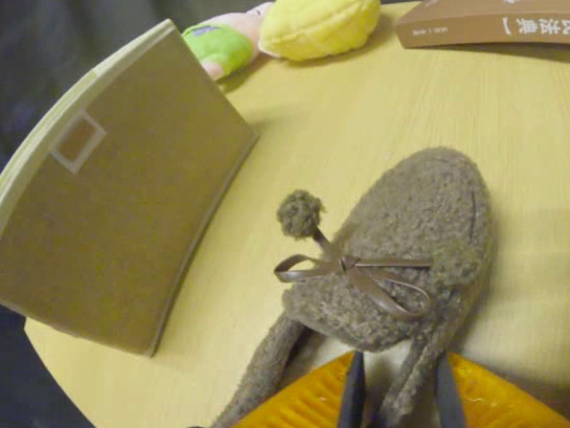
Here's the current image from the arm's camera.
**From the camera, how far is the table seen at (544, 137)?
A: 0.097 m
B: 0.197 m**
B

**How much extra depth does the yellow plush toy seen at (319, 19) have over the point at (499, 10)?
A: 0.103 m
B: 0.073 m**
A

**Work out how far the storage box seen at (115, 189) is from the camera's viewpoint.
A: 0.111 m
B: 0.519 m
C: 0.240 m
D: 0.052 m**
C

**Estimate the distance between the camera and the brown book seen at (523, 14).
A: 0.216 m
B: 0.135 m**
A

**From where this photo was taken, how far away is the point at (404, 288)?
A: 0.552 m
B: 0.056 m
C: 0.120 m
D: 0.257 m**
C

